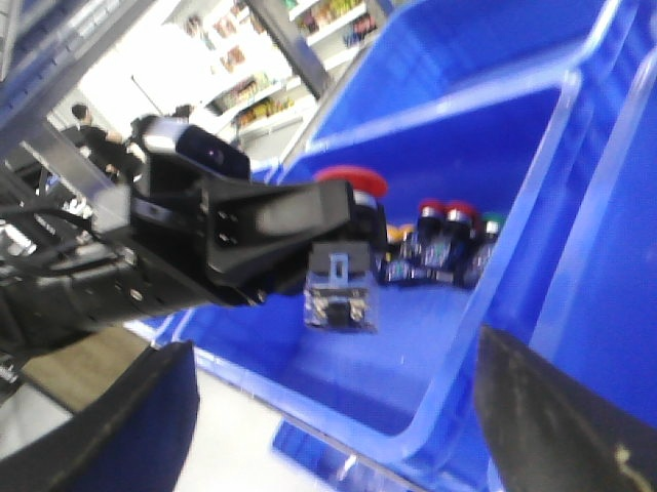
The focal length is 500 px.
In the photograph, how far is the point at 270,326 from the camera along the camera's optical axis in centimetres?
68.7

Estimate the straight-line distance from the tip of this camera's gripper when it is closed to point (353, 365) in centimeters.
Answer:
51.0

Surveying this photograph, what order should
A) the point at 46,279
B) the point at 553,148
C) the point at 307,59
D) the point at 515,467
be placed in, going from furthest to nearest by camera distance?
the point at 307,59 → the point at 553,148 → the point at 46,279 → the point at 515,467

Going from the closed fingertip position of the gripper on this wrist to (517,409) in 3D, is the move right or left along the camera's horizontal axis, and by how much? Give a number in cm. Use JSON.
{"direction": "right", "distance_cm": 3.2}

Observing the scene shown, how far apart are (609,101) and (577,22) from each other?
0.358m

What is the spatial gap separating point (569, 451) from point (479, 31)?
32.25 inches

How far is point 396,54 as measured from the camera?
0.837 m

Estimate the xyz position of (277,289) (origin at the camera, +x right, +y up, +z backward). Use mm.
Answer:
(-26, -30, -277)

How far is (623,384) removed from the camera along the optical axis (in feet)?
0.949

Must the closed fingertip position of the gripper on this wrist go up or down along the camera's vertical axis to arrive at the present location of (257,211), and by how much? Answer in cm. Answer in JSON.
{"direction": "up", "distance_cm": 4.3}

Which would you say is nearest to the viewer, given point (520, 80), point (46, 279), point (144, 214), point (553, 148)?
point (144, 214)

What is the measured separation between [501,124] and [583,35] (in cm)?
35.0

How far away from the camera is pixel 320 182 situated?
0.760ft

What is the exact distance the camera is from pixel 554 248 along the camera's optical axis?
33.6 centimetres

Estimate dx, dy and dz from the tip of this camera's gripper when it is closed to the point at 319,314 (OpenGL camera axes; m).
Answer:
(-0.006, -0.003, -0.105)

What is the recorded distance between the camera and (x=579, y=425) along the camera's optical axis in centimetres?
7.5

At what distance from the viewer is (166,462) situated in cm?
9.7

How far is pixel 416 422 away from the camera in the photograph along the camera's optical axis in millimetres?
284

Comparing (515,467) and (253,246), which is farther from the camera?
(253,246)

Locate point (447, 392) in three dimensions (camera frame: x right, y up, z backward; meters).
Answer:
(0.068, -0.089, -0.286)

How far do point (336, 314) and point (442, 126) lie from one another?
347 millimetres

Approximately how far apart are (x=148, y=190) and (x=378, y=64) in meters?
0.610

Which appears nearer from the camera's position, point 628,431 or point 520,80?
point 628,431

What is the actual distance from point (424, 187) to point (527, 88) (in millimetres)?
207

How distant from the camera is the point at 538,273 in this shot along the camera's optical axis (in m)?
0.327

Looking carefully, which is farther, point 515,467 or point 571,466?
point 515,467

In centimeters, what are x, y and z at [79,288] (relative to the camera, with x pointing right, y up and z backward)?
(-14.1, -3.1, -29.1)
